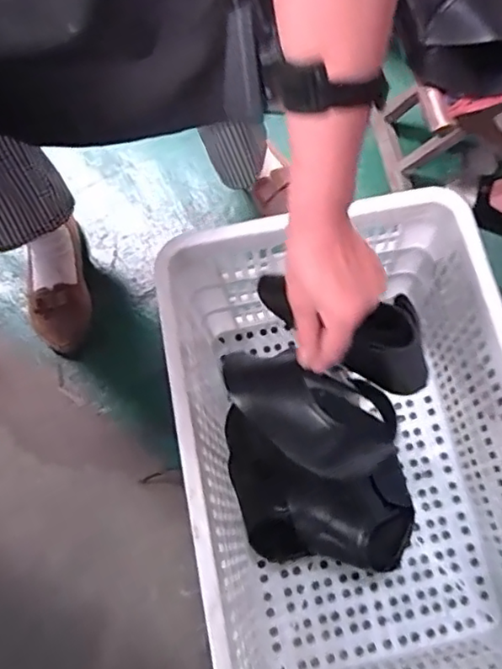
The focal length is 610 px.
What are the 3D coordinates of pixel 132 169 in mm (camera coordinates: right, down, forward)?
(-195, -276, 1034)

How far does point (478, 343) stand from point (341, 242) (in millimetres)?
297

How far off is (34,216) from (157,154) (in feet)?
0.950

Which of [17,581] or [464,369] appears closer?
[464,369]

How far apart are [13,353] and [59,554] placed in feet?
0.994

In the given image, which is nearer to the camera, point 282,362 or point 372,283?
point 372,283

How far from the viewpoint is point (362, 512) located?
0.758 meters

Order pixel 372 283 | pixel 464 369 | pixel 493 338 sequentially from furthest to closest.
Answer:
pixel 464 369
pixel 493 338
pixel 372 283

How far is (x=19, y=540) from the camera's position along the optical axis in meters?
0.867

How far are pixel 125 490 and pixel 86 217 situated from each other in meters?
0.442

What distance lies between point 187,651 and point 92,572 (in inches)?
6.53

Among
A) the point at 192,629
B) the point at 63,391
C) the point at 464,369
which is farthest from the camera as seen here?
the point at 63,391

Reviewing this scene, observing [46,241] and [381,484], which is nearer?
[381,484]

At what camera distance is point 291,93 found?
38.9cm

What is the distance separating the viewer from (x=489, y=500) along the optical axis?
2.469ft

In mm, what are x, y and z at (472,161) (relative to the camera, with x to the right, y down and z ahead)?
(370, -290, 977)

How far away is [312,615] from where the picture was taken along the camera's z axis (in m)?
0.806

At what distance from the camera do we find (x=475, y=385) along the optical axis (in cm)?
70.8

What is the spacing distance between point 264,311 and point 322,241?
1.493 feet

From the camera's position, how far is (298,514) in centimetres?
76.6

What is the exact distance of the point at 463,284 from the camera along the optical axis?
2.286ft

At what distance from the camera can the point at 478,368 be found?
2.269 ft

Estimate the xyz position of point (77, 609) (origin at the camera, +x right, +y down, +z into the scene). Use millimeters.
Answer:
(-226, 362, 836)
